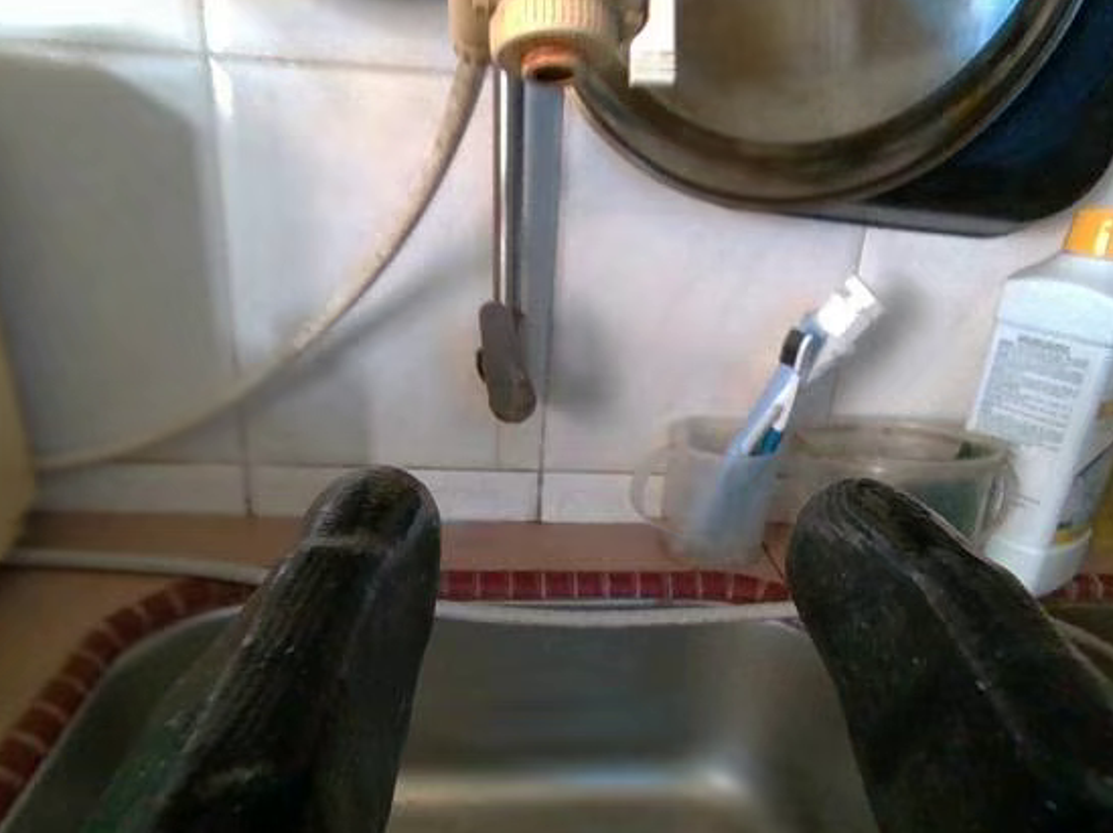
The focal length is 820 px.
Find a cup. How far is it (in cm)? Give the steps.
Position in the image: (718, 495)
Opposite edges: (688, 558), (715, 418)
Apparent size = √((715 - 688)² + (558 - 418)²) = 143 px
Physical size ≈ 8.9 cm
Distance = focal length · physical size / apparent size = 820 · 8.9 / 143 = 51.0 cm
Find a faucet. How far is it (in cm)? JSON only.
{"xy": [542, 25], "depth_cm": 25.3}
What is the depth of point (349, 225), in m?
0.463
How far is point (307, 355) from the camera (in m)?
0.490
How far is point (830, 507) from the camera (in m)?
0.098
